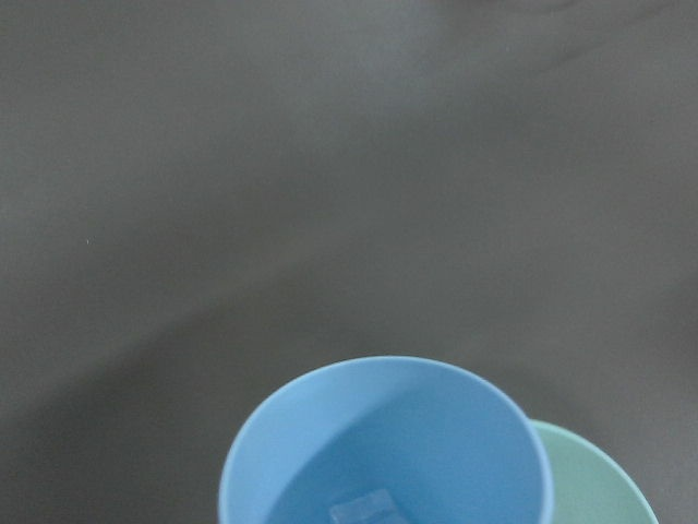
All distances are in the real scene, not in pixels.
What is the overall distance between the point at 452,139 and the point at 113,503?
33.6cm

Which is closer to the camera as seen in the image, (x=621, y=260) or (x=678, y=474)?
(x=678, y=474)

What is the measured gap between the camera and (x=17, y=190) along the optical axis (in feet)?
1.249

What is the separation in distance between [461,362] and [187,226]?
21.2 centimetres

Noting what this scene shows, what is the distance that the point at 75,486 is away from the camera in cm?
29.1

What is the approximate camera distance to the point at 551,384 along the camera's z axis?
1.034ft

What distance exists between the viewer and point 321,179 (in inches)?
14.98

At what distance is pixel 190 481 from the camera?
29.3 centimetres

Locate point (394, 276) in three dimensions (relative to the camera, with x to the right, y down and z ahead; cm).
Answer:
(3.1, 0.8, 34.6)

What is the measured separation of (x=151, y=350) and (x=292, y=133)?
7.63 inches

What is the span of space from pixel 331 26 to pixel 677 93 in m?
0.299

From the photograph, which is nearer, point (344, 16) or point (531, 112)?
point (531, 112)

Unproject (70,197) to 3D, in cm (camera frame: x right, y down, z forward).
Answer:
(-20.8, -5.1, 37.7)

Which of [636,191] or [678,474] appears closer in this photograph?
[678,474]

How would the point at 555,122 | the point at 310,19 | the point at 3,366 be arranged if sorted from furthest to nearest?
1. the point at 310,19
2. the point at 555,122
3. the point at 3,366

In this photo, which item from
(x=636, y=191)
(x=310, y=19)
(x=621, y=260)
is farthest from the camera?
(x=310, y=19)

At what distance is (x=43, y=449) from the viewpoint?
0.299 meters

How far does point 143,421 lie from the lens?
306mm

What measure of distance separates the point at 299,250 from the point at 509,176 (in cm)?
16.8

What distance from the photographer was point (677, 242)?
1.175ft

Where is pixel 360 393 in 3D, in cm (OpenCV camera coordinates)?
(0.4, 4.3, 17.0)

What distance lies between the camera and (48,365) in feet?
1.049

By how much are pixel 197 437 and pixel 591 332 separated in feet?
0.840
